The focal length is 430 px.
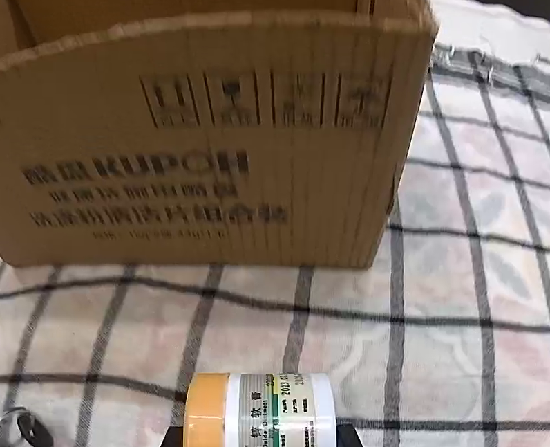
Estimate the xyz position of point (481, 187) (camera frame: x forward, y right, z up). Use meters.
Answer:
(0.278, 0.145, 0.032)

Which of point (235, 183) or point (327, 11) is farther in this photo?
point (327, 11)

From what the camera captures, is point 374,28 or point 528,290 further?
point 528,290

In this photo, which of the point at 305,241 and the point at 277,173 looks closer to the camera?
the point at 277,173

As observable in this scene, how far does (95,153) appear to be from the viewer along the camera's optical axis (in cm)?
16.2

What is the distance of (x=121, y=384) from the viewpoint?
0.653 feet

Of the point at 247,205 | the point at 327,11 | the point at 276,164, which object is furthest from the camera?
the point at 327,11

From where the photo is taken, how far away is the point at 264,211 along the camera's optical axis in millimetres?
193

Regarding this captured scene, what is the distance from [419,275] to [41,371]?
0.731 feet

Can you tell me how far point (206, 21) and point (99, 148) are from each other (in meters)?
0.071

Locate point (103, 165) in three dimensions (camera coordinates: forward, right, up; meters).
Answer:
(0.169, -0.071, 0.027)

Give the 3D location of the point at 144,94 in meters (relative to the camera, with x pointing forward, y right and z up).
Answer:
(0.138, -0.043, 0.046)

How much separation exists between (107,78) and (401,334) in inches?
7.16

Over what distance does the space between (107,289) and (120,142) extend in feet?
0.366

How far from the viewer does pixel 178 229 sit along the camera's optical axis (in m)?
0.208

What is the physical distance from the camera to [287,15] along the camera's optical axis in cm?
11.7

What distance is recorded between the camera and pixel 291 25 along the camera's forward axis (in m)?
0.117

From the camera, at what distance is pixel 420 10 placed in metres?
0.130

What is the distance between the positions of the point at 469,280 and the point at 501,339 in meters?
0.040

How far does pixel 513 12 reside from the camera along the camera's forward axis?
501mm

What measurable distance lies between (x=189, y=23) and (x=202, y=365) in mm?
159

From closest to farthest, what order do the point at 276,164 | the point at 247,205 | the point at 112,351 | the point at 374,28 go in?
the point at 374,28, the point at 276,164, the point at 247,205, the point at 112,351

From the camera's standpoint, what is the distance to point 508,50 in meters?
0.422
